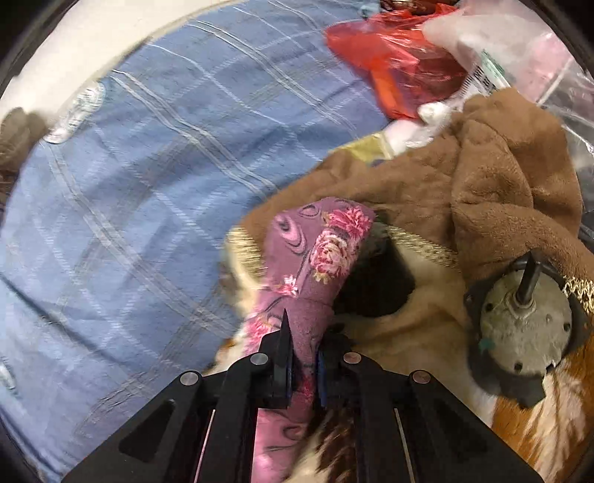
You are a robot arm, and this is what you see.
The spot at (264,150) to the spot at (265,158), how far? Use inches.
0.4 inches.
The spot at (298,388) to the spot at (324,104), how far?
(a) 12.4 inches
(b) 6.6 inches
a
The spot at (178,368) to the spot at (202,289), how far?
(a) 2.8 inches
(b) 4.5 inches
b
which is deeper the spot at (298,388) or the spot at (324,104)
(a) the spot at (298,388)
(b) the spot at (324,104)
b
Estimate the camera's range to the spot at (178,368).
(a) 16.5 inches
(b) 30.2 inches
(c) 9.0 inches
c
Please verify whether the lens is less than 20 inches from the spot at (202,289).
(a) No
(b) Yes
b
Say which is more distant from the camera: the spot at (264,150) or the spot at (324,283).
(a) the spot at (264,150)
(b) the spot at (324,283)
a
Along the viewing direction, how far away is the spot at (265,158)?
(a) 6.7 inches
(b) 4.8 inches
(c) 13.2 inches
(d) 9.4 inches
d
